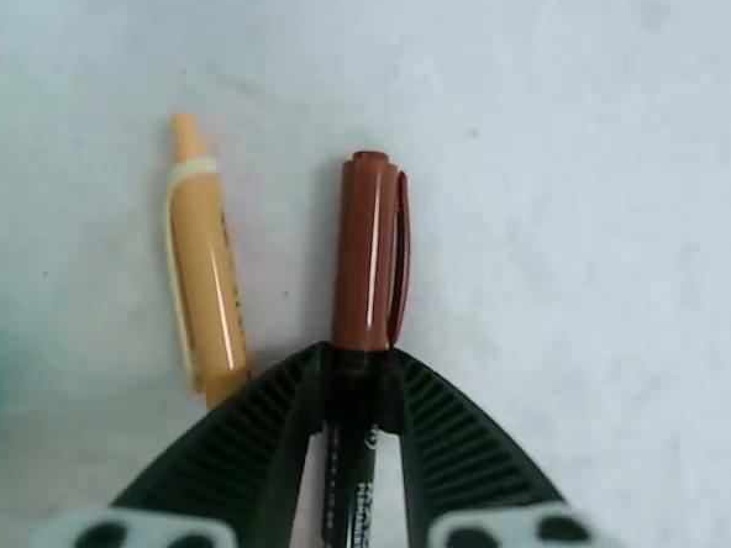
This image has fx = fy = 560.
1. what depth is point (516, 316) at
13.9 centimetres, roughly.
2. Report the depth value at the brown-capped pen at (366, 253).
Estimated at 13.0 centimetres.
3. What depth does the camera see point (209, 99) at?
Around 13.3 centimetres.
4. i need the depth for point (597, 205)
Close to 13.8 centimetres.
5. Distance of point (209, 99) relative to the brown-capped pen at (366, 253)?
Close to 5.2 centimetres.
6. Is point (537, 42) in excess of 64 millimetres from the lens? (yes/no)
yes
